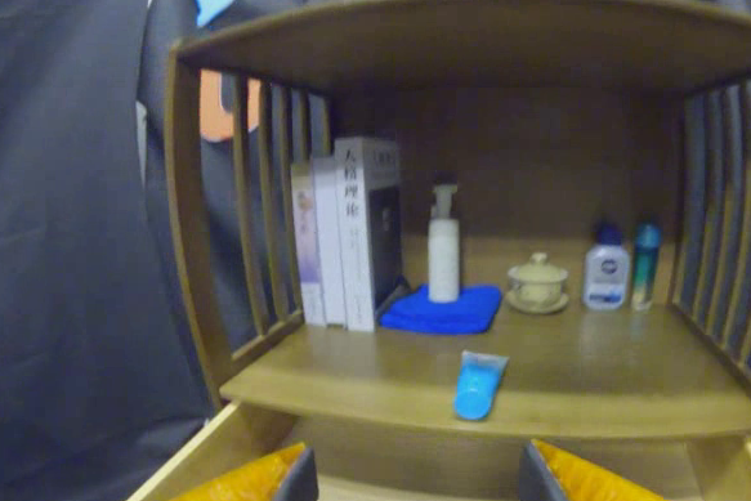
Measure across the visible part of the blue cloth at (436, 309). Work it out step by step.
Real size ≈ 14.5 cm
Opposite edges: (387, 309), (496, 309)
Apparent size = 496 - 387 = 109 px
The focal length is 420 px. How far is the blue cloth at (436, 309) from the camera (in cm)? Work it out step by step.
Depth = focal length × real size / apparent size = 420 × 14.5 / 109 = 55.9 cm
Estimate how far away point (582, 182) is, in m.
0.563
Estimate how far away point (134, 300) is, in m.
0.936
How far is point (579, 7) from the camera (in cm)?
23.6
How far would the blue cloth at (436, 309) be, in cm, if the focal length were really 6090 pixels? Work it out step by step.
Depth = focal length × real size / apparent size = 6090 × 14.5 / 109 = 810.1 cm
